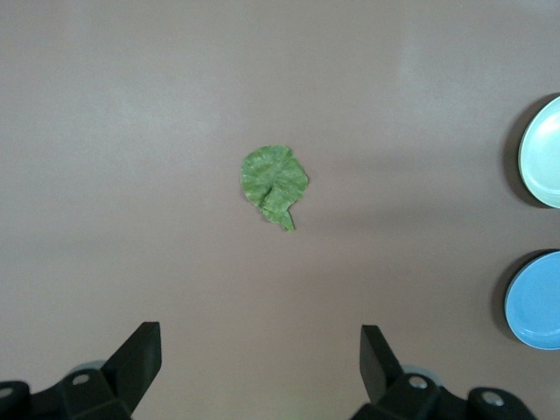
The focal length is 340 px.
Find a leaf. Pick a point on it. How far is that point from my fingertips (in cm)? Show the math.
Where the fingertips would meet: at (261, 342), depth ~ 16.4 cm
Leaf: at (275, 181), depth ~ 57.0 cm
Forward = object depth - fingertip depth = 57.0 - 16.4 = 40.6 cm
Right of the fingertips ~ -0.2 cm
Down from the fingertips ~ -11.6 cm
Total distance = sqrt(forward**2 + right**2 + down**2) = sqrt(40.6**2 + (-0.2)**2 + (-11.6)**2) = 42.2 cm
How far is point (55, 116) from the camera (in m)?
0.543
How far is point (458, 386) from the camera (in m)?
0.659
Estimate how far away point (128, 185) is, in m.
0.569
